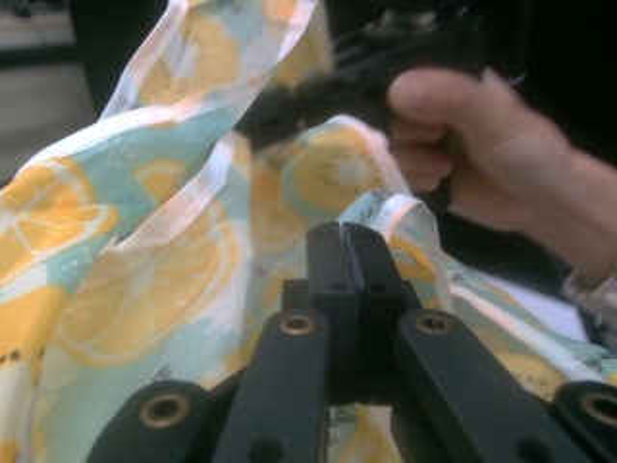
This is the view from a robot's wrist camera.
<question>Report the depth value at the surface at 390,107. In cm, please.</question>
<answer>20 centimetres or so.</answer>
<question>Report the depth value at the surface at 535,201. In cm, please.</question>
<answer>23 centimetres or so.</answer>
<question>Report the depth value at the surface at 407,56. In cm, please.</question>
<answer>19 centimetres or so.</answer>
